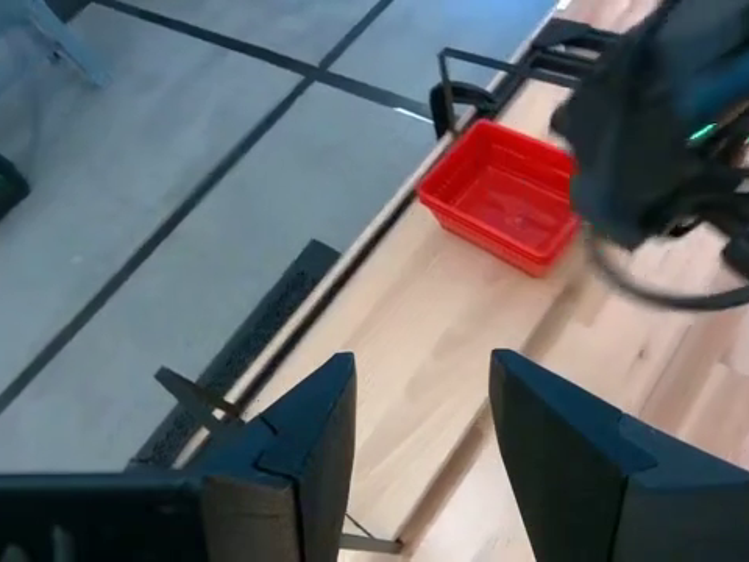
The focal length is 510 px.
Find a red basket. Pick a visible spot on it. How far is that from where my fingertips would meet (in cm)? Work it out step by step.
Where the fingertips would meet: at (421, 374), depth ≈ 11.0 cm
Red basket: at (496, 186), depth ≈ 55.8 cm
Forward = object depth - fingertip depth = 55.8 - 11.0 = 44.8 cm
Right of the fingertips ≈ 12.5 cm
Down from the fingertips ≈ -12.9 cm
Total distance = √(forward² + right² + down²) = √(44.8² + 12.5² + (-12.9)²) = 48.3 cm
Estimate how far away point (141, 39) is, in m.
2.84
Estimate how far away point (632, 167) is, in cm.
23.6
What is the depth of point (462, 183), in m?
0.56
